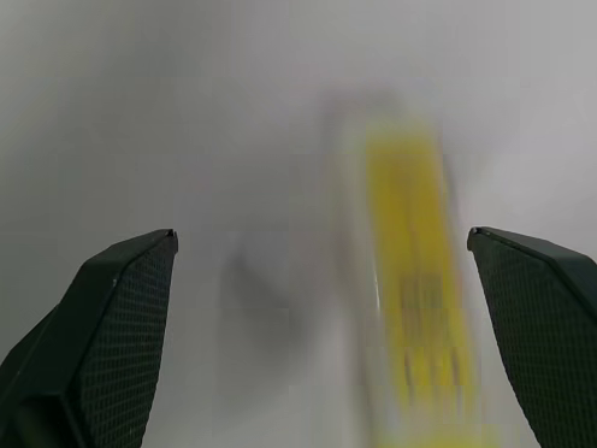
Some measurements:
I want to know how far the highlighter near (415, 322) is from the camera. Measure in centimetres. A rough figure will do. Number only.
12

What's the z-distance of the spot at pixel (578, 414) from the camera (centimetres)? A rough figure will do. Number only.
7

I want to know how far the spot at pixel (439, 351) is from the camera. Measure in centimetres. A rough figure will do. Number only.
12

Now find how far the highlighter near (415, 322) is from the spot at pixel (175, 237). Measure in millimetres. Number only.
61

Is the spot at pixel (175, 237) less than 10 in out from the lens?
Yes.

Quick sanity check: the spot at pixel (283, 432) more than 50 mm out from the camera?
Yes.

